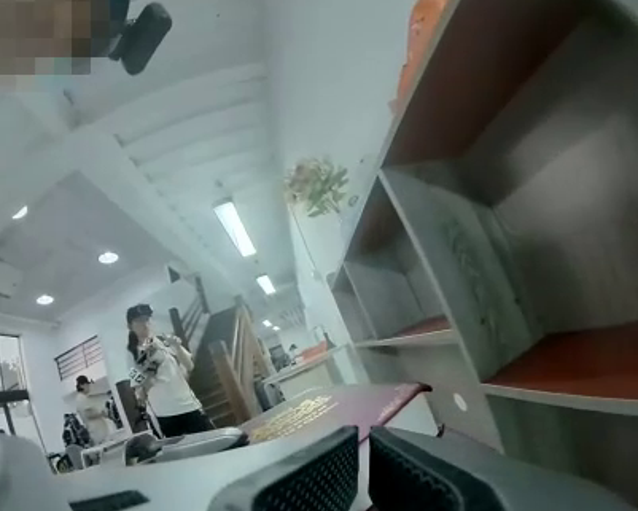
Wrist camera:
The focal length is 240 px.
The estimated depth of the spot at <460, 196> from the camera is 27.6 cm.
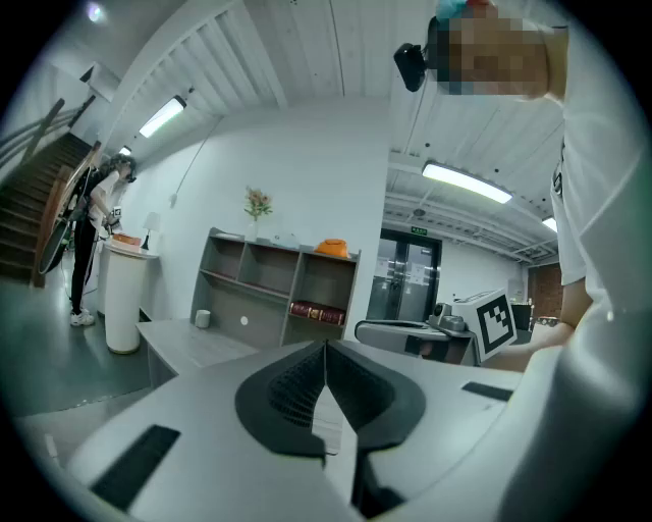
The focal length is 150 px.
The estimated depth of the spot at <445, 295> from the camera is 266.3 cm.
